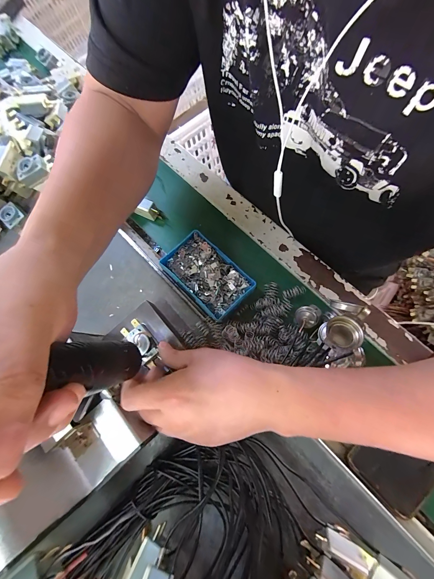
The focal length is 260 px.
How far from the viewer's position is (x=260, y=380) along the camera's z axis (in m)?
0.203

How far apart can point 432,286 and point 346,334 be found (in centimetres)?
49.1

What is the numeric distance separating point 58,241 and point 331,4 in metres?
0.226

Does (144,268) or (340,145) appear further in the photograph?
(144,268)

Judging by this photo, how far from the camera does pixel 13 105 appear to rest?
0.409m

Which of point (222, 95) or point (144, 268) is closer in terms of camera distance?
point (222, 95)

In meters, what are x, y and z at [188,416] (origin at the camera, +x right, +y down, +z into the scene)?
(-0.023, 0.101, 0.204)

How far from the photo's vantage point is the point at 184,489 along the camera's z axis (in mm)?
256

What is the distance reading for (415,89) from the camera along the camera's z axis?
6.31 inches

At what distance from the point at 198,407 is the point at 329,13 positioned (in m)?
0.286

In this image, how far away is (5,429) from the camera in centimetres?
8.7

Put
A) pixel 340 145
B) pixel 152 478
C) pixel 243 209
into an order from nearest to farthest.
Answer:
pixel 340 145, pixel 152 478, pixel 243 209

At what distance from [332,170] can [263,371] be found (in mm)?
202

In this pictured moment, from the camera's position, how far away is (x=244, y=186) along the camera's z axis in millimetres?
366

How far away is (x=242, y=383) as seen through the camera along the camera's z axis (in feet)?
0.671

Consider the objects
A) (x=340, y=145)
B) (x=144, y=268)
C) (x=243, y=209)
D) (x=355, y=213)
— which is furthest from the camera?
(x=243, y=209)

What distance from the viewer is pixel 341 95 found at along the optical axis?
18.9cm

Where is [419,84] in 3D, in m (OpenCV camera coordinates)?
(0.124, -0.126, 0.158)

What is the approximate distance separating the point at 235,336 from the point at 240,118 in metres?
0.246

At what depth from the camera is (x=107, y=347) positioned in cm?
20.3

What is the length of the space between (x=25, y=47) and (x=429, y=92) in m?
0.760

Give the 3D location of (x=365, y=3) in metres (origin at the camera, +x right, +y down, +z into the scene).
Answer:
(0.086, -0.165, 0.148)

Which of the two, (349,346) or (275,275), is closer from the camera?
(349,346)
